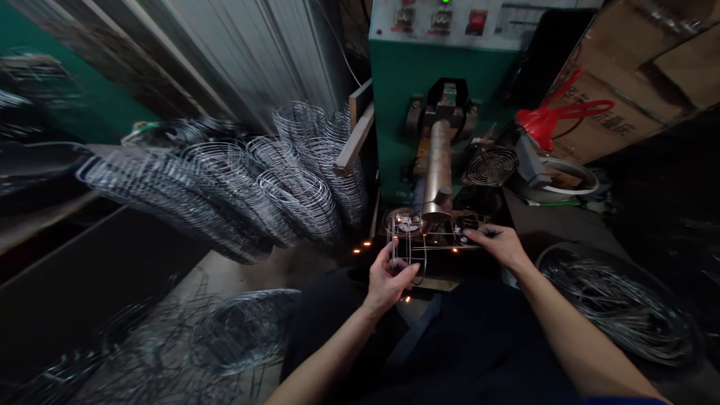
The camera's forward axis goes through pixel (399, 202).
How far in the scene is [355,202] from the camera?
0.720 meters

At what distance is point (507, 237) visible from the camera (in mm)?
321

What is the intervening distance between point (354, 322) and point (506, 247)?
0.303 meters

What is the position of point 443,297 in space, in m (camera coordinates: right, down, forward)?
(0.194, 0.553, 0.775)

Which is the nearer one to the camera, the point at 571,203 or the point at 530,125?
the point at 530,125

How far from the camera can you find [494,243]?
32.2 cm

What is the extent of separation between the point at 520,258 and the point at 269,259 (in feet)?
3.930

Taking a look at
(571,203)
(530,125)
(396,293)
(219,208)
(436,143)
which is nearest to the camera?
(396,293)

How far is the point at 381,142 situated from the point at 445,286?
81.2 cm

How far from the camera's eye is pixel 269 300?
48.9cm

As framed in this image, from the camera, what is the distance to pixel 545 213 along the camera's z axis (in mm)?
808

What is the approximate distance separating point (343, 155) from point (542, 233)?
84.9 centimetres

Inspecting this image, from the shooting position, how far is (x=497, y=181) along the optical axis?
0.554m

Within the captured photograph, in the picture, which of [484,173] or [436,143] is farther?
[484,173]

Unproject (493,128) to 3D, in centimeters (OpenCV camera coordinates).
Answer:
(25.0, -25.8, 46.7)

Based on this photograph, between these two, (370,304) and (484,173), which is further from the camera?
(484,173)

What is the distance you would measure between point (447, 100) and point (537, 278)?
45.5cm

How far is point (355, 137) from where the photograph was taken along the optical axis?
0.398 metres

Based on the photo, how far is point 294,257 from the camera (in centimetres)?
94.5

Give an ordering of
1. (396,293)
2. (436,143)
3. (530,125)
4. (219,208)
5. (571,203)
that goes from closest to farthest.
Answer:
(396,293) < (436,143) < (530,125) < (219,208) < (571,203)

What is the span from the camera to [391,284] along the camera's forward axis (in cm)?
28.7

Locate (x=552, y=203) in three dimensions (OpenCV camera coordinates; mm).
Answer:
(702, 5, 807)

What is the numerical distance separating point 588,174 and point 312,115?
4.040ft
